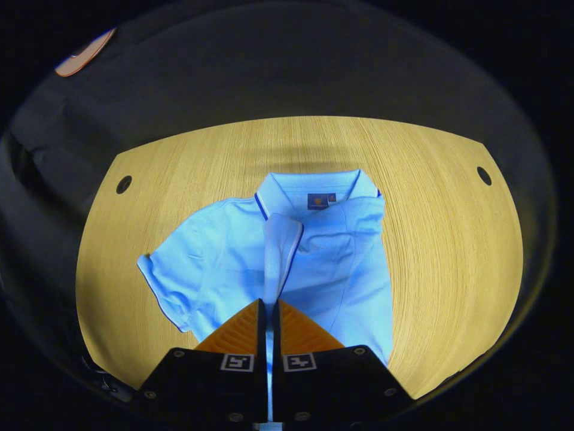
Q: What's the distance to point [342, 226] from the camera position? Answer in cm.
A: 24.6 cm
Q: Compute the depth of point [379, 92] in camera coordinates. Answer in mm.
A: 264 mm
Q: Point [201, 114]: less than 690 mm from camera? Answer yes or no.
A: yes
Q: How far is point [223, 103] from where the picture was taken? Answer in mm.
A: 299 mm
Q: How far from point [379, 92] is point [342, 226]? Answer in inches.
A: 12.1 in
